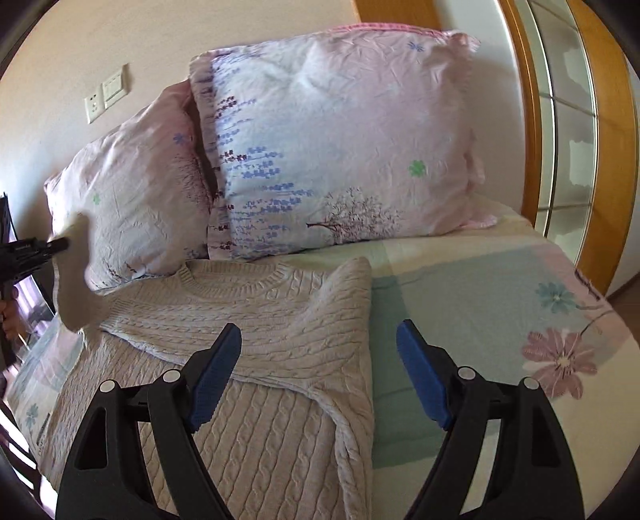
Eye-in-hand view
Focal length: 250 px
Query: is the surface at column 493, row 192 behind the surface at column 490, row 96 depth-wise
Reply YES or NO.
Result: YES
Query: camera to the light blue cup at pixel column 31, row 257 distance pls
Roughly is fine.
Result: I don't see any light blue cup in this image.
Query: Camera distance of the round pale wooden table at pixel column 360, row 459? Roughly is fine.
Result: I can't spot any round pale wooden table.
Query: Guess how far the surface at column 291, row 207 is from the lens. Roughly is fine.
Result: Somewhere near 14 inches.
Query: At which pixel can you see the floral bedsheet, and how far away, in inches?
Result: column 500, row 300, 9 inches
